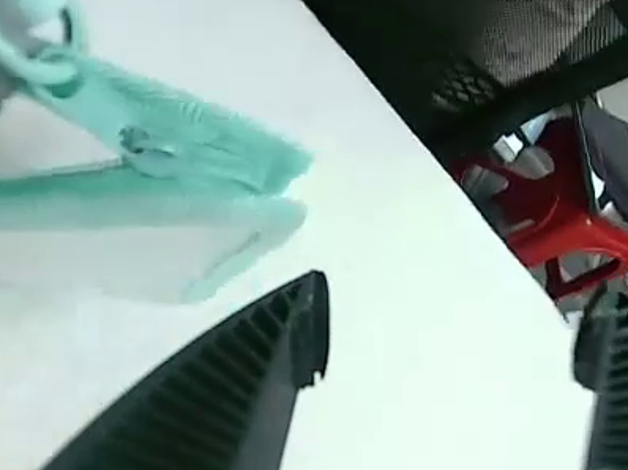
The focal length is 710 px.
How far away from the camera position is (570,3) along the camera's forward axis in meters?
0.618

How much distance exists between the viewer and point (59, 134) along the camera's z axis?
364 mm

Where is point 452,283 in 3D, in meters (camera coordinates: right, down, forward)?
(0.099, 0.035, 0.506)

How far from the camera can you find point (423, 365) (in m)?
0.467

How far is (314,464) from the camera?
1.303 ft

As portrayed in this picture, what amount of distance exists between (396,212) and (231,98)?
141 mm

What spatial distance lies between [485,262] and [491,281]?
0.049 feet

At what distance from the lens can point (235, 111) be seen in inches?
17.23

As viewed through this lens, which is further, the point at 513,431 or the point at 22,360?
the point at 513,431

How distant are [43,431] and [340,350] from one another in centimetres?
17.0

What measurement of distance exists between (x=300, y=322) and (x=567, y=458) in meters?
0.474

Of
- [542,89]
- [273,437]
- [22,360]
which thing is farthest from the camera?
[542,89]

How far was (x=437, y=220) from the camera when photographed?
0.519m

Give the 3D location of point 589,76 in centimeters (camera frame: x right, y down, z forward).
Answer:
(25.7, -14.8, 63.9)

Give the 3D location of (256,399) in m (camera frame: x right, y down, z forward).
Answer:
(-0.008, 0.023, 0.101)

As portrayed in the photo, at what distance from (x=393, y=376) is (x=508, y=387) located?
11.2 centimetres

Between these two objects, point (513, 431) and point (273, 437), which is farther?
point (513, 431)

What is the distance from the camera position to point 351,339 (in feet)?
1.432

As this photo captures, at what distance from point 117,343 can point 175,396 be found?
0.855 feet

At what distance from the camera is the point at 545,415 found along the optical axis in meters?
0.526

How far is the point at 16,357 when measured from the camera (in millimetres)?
321

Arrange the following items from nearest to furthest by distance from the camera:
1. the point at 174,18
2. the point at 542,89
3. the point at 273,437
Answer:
the point at 273,437 < the point at 174,18 < the point at 542,89

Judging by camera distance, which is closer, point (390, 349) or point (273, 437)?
point (273, 437)
